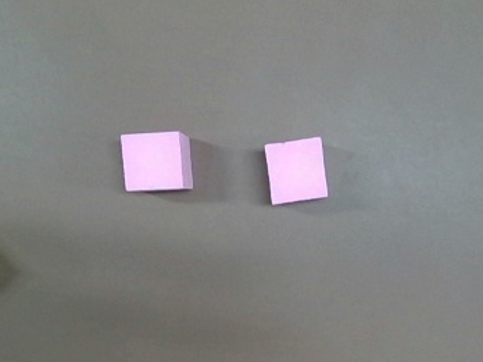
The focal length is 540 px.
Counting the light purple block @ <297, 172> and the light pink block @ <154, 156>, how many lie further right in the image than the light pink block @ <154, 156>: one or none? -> one
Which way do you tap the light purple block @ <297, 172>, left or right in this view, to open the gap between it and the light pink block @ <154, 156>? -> right
